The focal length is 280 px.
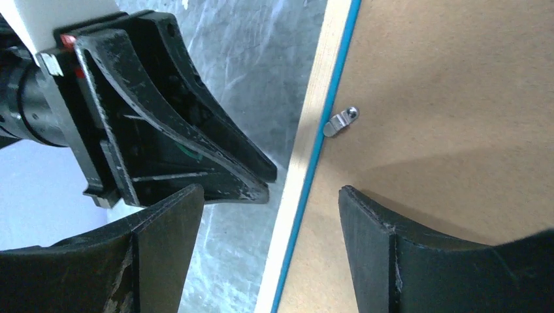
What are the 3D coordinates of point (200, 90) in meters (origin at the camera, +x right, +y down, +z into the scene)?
(-0.050, -0.040, 0.174)

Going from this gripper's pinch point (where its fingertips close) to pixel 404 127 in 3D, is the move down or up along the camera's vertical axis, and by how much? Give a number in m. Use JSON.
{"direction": "up", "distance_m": 0.032}

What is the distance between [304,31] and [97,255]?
0.165m

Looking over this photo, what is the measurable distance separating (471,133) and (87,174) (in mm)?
194

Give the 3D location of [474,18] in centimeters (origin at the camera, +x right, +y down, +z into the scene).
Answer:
(7.8, -5.6, 11.4)

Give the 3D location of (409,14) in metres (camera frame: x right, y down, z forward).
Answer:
(0.059, -0.065, 0.130)

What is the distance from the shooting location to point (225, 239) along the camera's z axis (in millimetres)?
275

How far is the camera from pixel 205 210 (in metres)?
0.293

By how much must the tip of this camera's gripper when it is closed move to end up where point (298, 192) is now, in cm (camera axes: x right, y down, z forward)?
(1.6, 0.5, 2.7)

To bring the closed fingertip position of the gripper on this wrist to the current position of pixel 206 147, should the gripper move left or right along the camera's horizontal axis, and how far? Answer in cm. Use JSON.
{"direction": "left", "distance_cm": 3.6}

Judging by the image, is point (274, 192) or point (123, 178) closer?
point (123, 178)

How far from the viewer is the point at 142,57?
15.8 cm

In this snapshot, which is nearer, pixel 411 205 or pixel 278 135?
pixel 411 205

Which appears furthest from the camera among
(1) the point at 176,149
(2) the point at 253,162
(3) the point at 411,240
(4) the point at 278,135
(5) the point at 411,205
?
(4) the point at 278,135

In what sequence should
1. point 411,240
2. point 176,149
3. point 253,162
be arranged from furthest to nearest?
point 253,162 → point 176,149 → point 411,240

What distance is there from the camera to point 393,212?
3.97 inches

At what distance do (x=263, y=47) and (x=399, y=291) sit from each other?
0.182 metres

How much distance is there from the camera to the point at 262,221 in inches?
9.09

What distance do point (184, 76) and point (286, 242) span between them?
0.400ft

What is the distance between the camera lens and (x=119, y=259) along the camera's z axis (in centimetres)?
7.3

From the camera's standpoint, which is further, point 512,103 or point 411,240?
point 512,103

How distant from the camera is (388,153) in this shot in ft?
0.473

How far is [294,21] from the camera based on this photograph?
7.30 inches

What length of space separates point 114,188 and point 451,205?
17.9cm

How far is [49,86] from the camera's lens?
5.08 inches

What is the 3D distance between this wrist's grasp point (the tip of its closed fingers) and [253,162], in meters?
0.041

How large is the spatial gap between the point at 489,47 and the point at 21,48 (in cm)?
23.9
